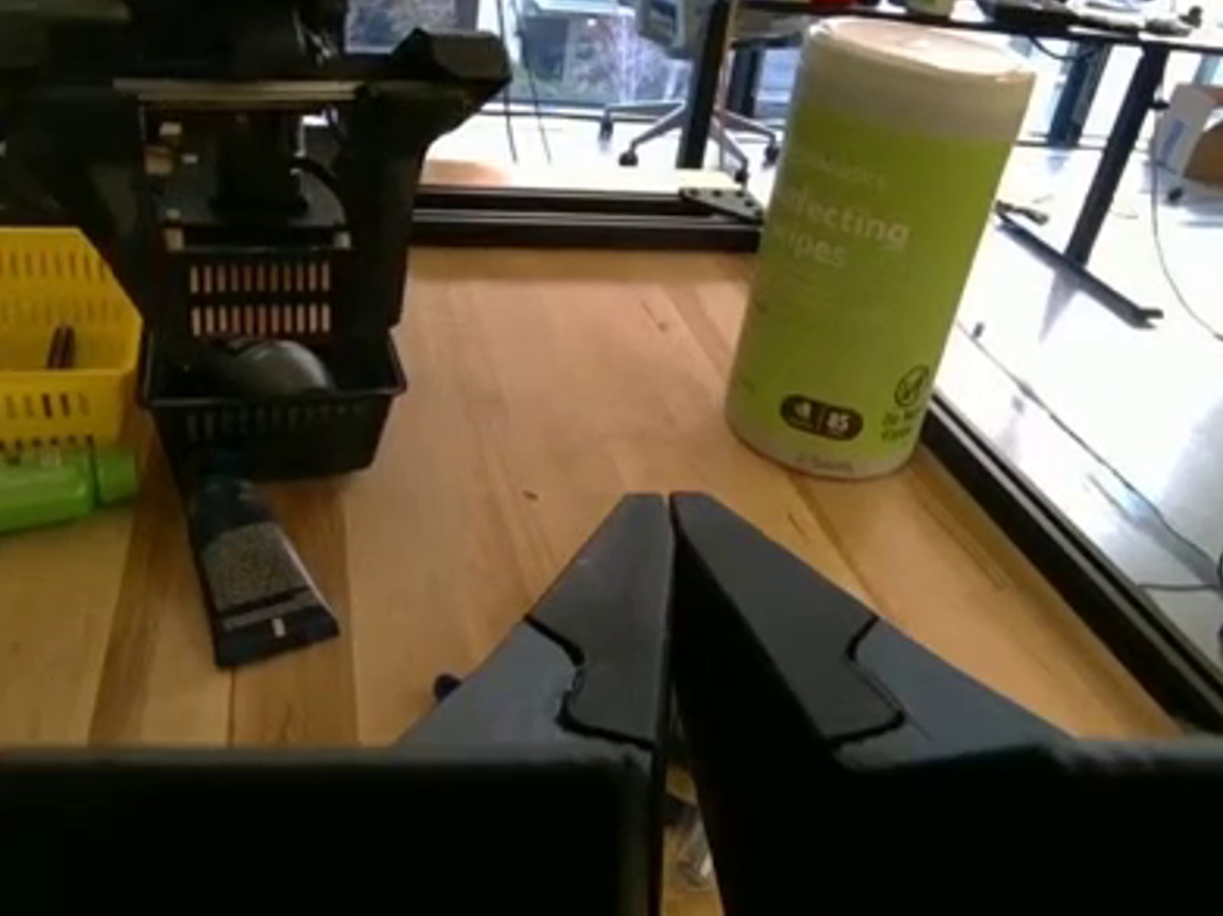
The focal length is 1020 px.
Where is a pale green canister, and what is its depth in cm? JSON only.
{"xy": [908, 92], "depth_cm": 42.9}
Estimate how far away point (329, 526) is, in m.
0.44
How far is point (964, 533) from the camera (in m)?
0.50
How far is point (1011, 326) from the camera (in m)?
2.77
